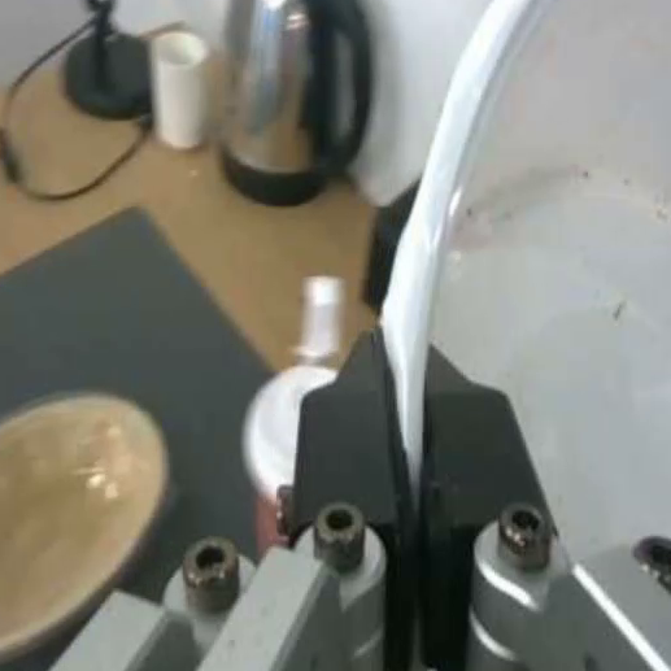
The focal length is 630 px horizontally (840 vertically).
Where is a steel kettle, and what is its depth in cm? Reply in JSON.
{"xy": [293, 8], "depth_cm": 70.6}
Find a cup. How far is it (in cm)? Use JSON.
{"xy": [181, 53], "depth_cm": 82.1}
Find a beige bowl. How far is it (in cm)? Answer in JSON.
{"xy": [33, 518], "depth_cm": 53.3}
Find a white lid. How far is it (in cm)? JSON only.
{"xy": [271, 423], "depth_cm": 41.8}
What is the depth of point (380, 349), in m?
0.13
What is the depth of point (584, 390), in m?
0.20
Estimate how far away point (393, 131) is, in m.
0.81
